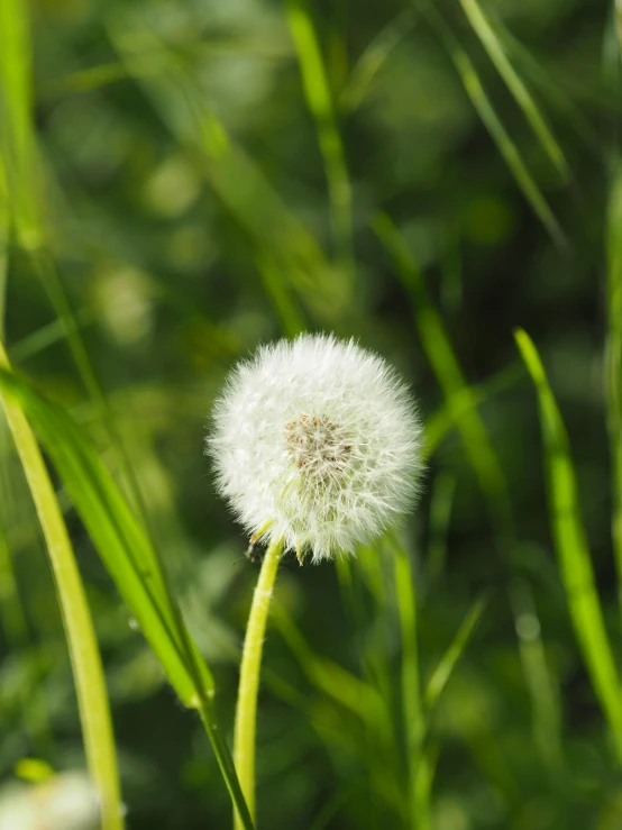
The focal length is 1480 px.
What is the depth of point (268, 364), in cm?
29.7
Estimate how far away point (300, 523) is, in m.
0.28
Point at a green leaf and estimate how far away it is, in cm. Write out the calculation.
Location: (454, 653)
Edges: (426, 705), (483, 598)
Span in the image = sqrt((483 - 426)^2 + (705 - 598)^2) = 121 px
True span ≈ 2.9 cm
Distance = focal length * true span / span in the image = 1480 * 2.9 / 121 = 35.5 cm
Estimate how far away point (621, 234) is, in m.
0.39
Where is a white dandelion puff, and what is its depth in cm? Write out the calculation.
Location: (316, 445)
Edges: (275, 344), (351, 550)
Span in the image = sqrt((351 - 275)^2 + (550 - 344)^2) = 220 px
True span ≈ 4.3 cm
Distance = focal length * true span / span in the image = 1480 * 4.3 / 220 = 28.9 cm
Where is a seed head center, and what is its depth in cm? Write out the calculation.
Location: (317, 445)
Edges: (289, 422), (344, 468)
Span in the image = sqrt((344 - 289)^2 + (468 - 422)^2) = 72 px
True span ≈ 1.4 cm
Distance = focal length * true span / span in the image = 1480 * 1.4 / 72 = 28.8 cm
